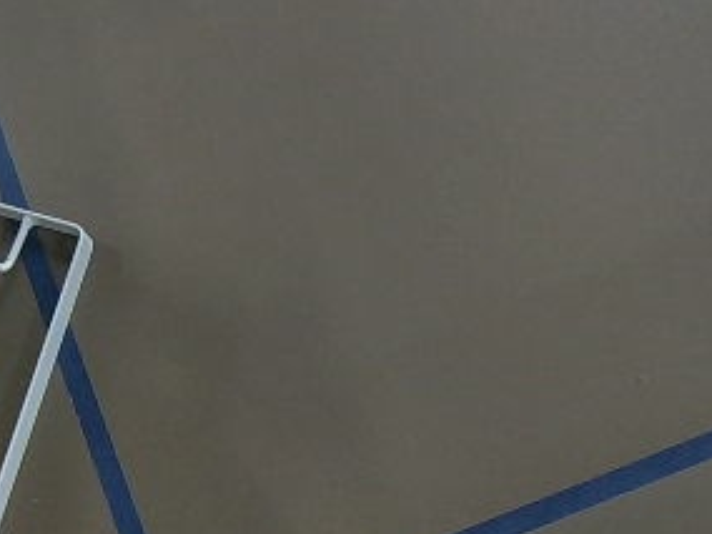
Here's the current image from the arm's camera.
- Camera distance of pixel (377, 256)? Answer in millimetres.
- about 474 millimetres
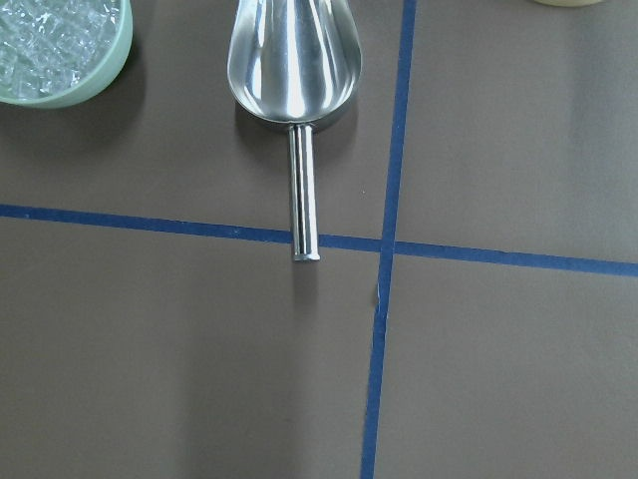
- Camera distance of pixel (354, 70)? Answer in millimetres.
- about 330 millimetres
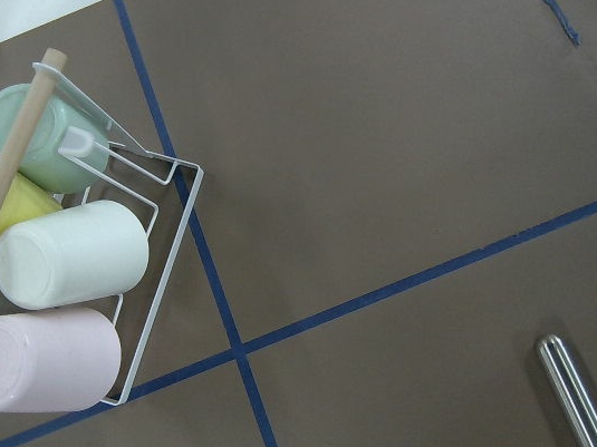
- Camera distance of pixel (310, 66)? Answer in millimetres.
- about 516 millimetres
